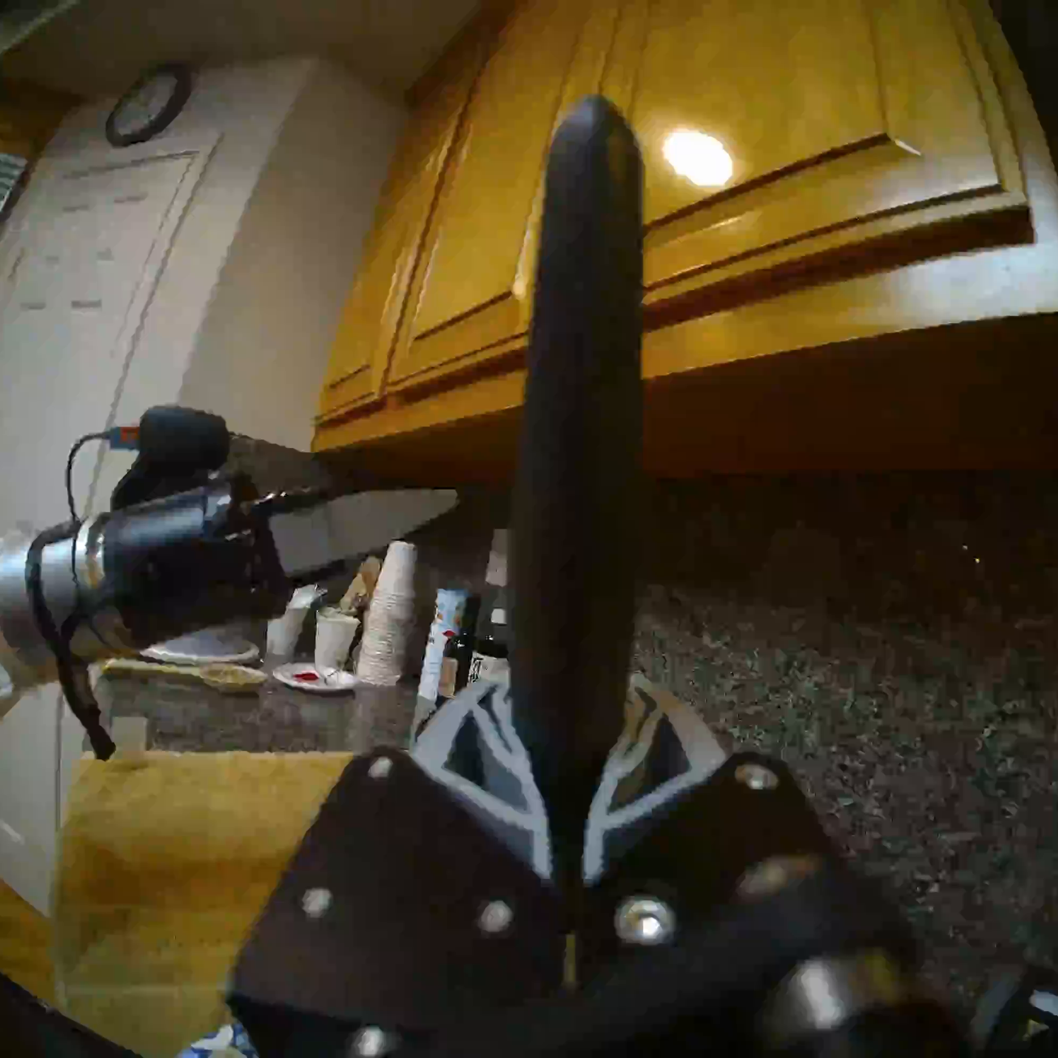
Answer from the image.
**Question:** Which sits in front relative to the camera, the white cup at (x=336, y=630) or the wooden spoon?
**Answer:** wooden spoon

